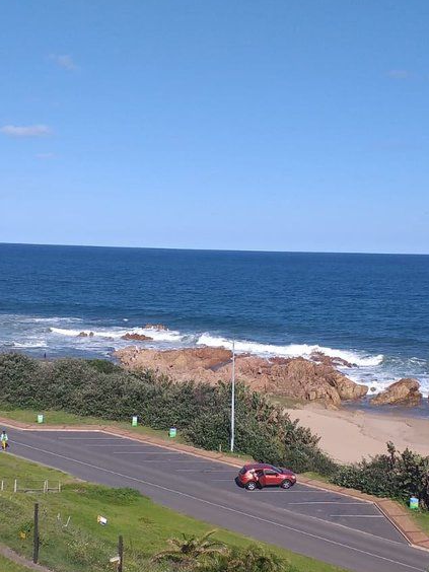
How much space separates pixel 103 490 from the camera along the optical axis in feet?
100

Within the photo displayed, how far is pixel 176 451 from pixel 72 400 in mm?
11237

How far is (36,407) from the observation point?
48.4 metres

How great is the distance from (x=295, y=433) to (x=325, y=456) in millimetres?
2233

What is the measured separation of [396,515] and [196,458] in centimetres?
1107

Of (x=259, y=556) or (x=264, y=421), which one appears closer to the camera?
(x=259, y=556)

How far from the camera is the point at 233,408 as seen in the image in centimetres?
4143

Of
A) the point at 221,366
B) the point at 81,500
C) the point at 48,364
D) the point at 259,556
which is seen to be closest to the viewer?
the point at 259,556

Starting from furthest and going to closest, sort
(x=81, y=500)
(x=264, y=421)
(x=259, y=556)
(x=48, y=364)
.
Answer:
(x=48, y=364) > (x=264, y=421) > (x=81, y=500) > (x=259, y=556)

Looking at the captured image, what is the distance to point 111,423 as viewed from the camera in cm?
4497

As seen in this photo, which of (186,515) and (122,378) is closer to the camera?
(186,515)

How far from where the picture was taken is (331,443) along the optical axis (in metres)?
48.7

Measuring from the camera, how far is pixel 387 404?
64003 mm

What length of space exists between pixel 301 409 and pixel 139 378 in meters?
14.1

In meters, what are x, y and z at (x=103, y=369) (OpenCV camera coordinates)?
(-8.84, 6.79, 58.47)

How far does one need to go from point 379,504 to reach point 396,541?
4.23 m

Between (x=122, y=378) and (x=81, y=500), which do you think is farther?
(x=122, y=378)

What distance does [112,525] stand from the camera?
2530 cm

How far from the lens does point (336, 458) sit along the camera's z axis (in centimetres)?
4429

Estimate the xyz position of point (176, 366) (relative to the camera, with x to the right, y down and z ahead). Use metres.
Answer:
(-3.78, 8.24, 73.73)

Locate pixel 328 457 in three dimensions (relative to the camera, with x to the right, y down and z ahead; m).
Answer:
(6.58, 10.03, 42.28)

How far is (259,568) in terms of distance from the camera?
774 inches

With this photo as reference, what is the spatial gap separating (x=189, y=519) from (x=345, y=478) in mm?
10681
